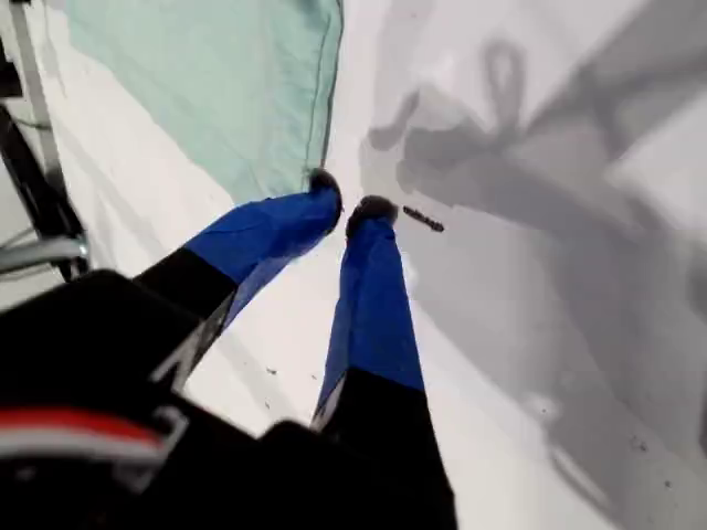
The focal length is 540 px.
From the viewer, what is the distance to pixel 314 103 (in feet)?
0.607

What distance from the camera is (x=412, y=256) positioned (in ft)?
0.588

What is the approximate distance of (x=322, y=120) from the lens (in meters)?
0.187
